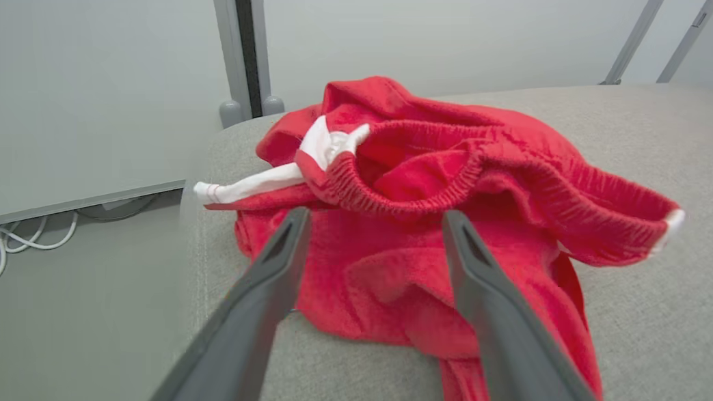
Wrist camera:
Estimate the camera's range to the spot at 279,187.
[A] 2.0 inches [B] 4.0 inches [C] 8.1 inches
C
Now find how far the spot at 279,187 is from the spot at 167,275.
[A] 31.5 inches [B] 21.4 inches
B
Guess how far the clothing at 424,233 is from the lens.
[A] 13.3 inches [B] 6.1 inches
B
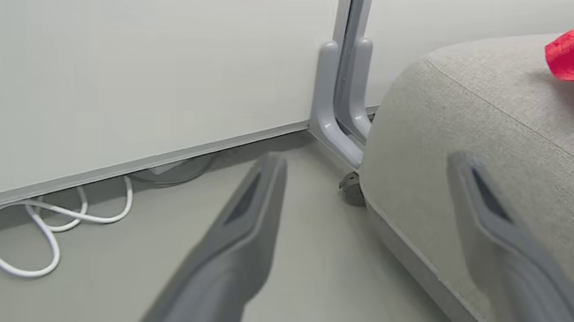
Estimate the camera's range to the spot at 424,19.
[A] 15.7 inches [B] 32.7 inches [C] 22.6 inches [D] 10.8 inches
B
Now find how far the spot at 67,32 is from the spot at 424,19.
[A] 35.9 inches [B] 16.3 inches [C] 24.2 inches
C
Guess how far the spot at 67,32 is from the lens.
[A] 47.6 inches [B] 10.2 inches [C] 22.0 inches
C
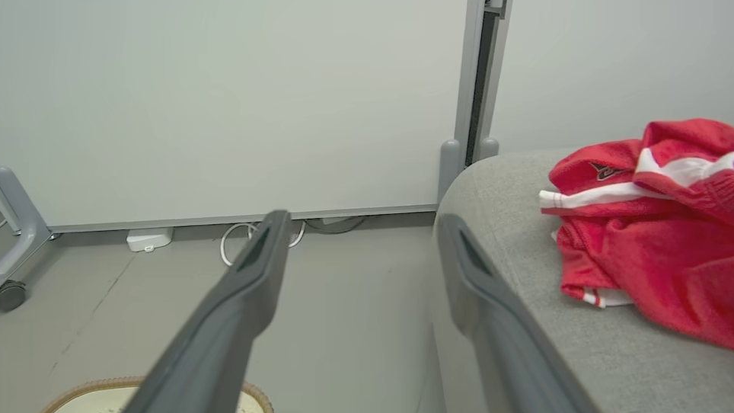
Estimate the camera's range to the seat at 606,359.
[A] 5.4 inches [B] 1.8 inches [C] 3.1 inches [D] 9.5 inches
D
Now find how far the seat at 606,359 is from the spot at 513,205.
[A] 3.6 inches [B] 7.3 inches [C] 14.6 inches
B
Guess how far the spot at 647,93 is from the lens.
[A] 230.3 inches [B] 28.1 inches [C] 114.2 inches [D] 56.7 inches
B
